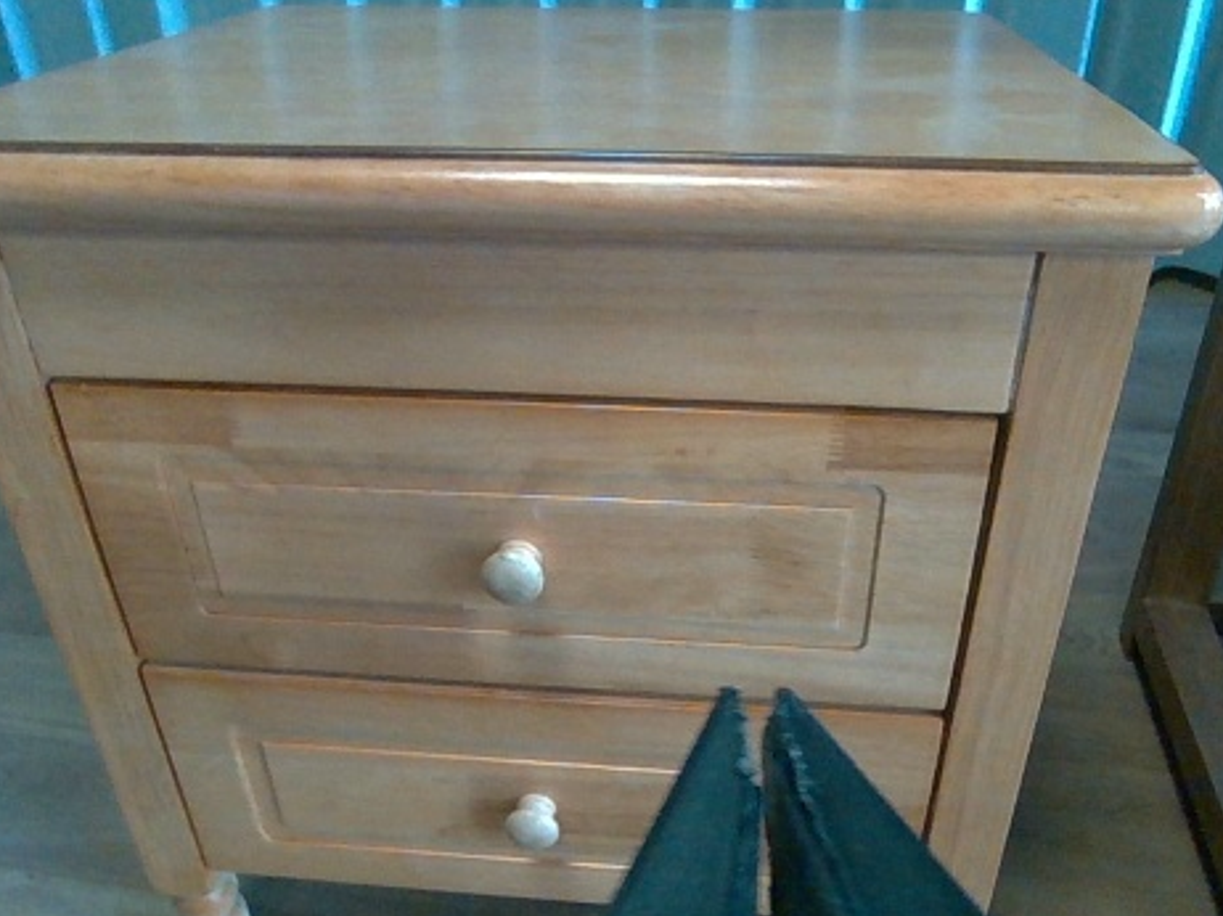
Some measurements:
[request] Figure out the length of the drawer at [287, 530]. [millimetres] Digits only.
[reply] 368
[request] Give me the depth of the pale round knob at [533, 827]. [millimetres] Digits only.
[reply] 503
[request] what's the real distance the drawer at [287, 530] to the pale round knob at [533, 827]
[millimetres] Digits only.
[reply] 185
